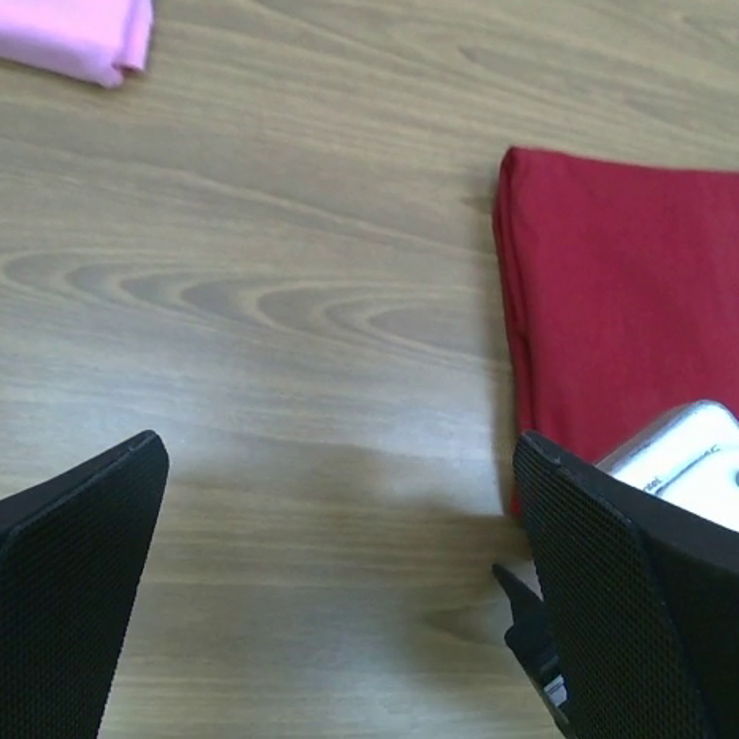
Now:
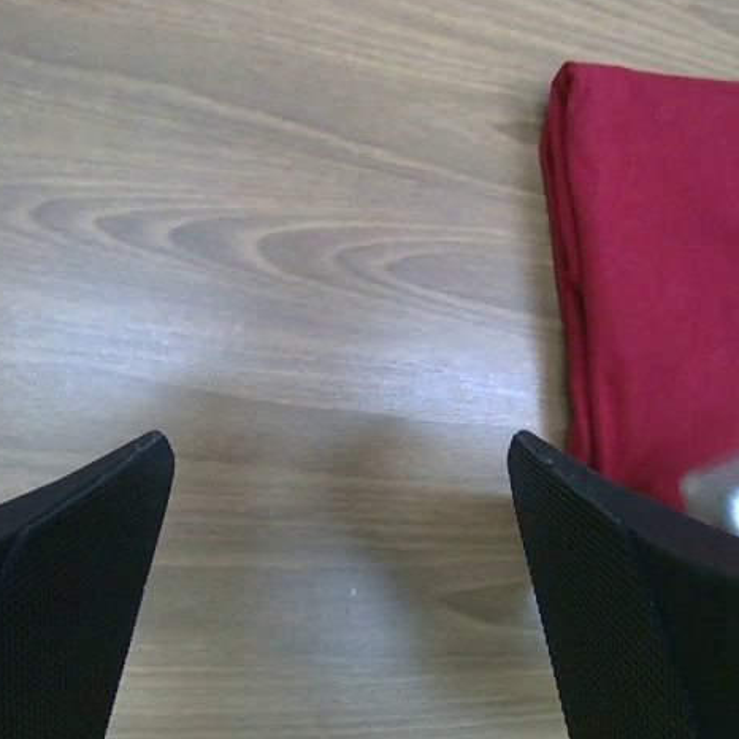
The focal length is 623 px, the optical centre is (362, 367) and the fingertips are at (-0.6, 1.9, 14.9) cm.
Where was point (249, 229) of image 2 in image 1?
[251, 288]
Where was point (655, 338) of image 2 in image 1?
[593, 379]
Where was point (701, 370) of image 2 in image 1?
[636, 407]
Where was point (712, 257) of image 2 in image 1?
[644, 312]
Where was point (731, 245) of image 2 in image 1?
[661, 302]
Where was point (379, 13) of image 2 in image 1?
[360, 110]
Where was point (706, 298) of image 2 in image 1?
[639, 347]
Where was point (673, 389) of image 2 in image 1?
[611, 423]
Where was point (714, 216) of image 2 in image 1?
[645, 277]
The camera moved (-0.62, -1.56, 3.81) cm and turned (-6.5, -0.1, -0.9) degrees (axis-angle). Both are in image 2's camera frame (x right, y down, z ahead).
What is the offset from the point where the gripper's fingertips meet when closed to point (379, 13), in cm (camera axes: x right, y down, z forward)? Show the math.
Match in image 1: (360, 110)
Lens distortion: small, but the point shifts too little to triangulate reliably
Depth by eye ≈ 27.8 cm
Right of the camera ≈ 0.8 cm
Down from the camera ≈ -16.0 cm
Offset = (right, down, depth) - fingertips = (0.8, -16.0, 27.8) - (-0.6, 1.9, 14.9) = (1.4, -17.9, 12.9) cm
Between the fingers? no
